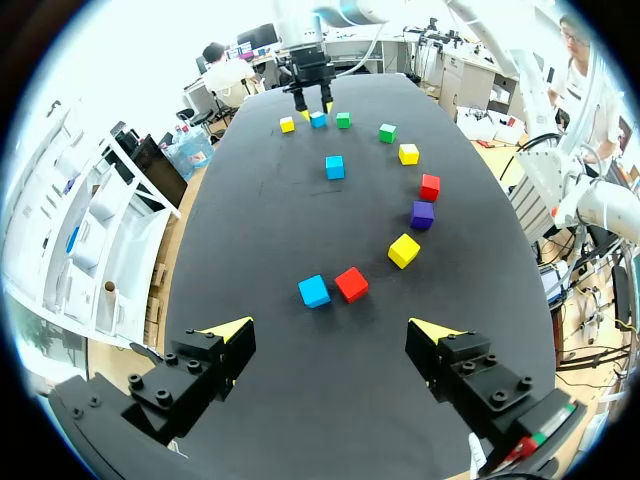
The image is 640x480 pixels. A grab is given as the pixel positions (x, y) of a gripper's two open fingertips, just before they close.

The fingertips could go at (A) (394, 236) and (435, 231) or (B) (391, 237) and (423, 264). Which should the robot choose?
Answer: B

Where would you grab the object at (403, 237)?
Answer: [[379, 257], [424, 252]]

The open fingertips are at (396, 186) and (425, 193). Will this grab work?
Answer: No

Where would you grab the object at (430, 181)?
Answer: [[414, 187], [442, 194]]

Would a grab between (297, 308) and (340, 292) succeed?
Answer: No

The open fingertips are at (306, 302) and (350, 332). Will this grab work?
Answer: No

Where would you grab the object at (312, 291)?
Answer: [[310, 325], [323, 265]]

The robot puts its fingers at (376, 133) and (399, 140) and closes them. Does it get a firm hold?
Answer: Yes

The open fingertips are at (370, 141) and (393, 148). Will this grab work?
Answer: No

